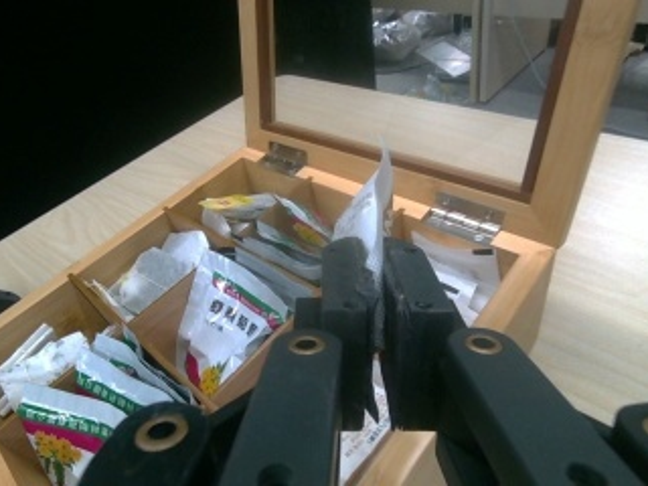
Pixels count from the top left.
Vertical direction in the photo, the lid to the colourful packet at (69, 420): down.
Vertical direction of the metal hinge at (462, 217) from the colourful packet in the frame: up
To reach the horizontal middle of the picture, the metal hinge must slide left.
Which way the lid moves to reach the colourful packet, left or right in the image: left.
